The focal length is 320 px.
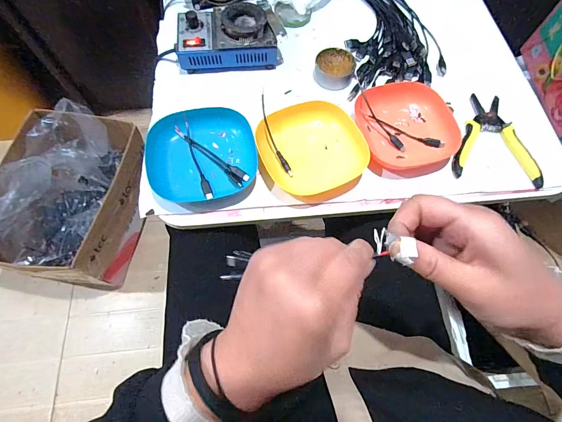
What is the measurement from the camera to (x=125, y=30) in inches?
30.12

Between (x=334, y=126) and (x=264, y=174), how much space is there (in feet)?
0.413

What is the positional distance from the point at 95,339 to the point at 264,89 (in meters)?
0.771

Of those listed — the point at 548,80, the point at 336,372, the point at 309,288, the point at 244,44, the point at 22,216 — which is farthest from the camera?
the point at 548,80

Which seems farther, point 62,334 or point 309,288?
point 62,334

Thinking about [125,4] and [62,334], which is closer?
[125,4]

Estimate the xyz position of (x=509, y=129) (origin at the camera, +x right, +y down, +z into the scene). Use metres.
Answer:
(0.339, -0.121, 0.459)

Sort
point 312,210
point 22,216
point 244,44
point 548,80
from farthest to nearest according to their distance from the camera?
point 548,80 → point 22,216 → point 244,44 → point 312,210

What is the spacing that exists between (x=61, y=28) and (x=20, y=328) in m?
0.771

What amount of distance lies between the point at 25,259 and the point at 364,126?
0.744 meters

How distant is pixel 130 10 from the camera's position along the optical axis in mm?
748

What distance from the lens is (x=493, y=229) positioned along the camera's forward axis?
19.8 cm

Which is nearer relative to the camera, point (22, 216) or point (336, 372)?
point (336, 372)

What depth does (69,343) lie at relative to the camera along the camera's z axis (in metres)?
0.846

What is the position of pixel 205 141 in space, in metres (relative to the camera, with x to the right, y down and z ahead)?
(-0.106, -0.099, 0.454)

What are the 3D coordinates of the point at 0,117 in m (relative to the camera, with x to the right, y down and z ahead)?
(-0.843, -0.282, 0.993)

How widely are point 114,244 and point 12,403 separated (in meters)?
0.440

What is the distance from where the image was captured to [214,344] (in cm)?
22.3

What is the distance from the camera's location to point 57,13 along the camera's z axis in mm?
758

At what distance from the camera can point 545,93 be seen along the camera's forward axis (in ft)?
2.688

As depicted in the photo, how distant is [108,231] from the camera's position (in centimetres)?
77.0

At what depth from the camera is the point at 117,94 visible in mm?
1014

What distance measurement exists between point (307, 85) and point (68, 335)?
858 mm
